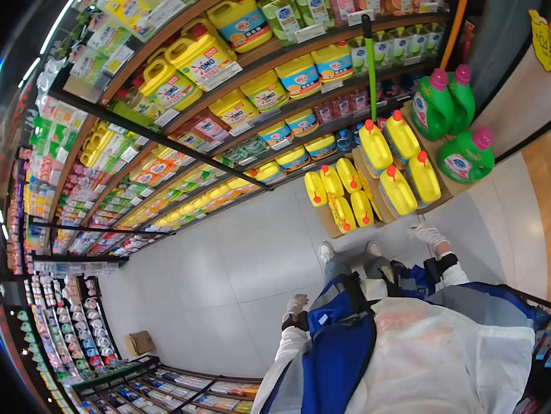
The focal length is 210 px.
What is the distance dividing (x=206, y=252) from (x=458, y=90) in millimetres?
2128

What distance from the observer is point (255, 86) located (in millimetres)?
694

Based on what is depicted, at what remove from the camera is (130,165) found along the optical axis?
827 millimetres

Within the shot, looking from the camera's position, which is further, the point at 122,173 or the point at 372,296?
the point at 122,173

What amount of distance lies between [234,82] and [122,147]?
550 millimetres

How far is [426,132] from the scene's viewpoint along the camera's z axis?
0.688 m

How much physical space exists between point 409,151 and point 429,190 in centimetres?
16.4

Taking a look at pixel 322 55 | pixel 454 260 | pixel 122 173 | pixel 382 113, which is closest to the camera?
pixel 454 260

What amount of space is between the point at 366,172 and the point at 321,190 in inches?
9.63

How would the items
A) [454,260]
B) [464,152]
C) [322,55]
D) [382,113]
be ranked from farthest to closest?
[382,113]
[322,55]
[464,152]
[454,260]

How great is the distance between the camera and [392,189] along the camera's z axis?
2.115 ft

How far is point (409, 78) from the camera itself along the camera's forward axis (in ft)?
2.606

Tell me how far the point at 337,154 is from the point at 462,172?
3.085ft

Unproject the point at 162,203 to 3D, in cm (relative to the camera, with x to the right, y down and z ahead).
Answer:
(-86.0, -1.9, 143.9)

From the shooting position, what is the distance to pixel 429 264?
42.2 centimetres

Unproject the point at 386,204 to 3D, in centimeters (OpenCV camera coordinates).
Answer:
(47.6, -0.8, 82.5)

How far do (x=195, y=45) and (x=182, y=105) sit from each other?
0.794 feet

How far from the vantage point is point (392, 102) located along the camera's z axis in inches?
37.68

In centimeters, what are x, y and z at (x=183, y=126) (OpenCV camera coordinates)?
(-39.3, -33.3, 78.7)

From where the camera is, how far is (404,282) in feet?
1.423

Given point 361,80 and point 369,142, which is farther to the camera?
point 361,80

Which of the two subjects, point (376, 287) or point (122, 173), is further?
point (122, 173)

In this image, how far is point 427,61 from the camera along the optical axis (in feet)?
2.117
